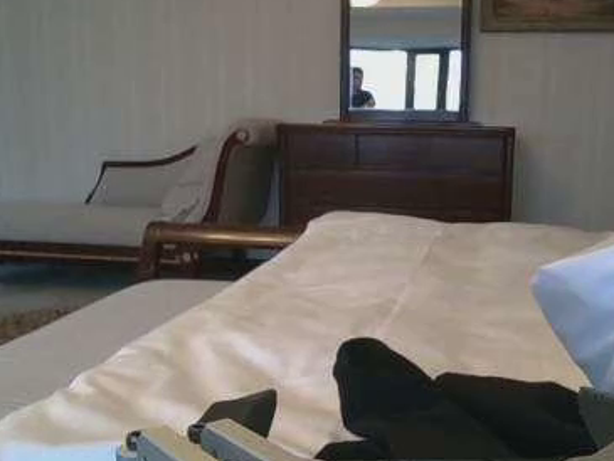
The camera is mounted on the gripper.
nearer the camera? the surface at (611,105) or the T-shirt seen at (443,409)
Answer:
The T-shirt seen at (443,409) is the nearer one.
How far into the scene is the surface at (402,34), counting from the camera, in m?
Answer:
Estimated at 3.522 metres.
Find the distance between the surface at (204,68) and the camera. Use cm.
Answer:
Around 384.0 centimetres.
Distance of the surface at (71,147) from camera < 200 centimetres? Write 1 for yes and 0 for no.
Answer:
0
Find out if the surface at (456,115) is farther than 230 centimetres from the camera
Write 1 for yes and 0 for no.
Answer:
1
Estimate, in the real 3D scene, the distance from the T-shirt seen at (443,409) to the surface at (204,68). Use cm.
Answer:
It comes to 363.0 centimetres.
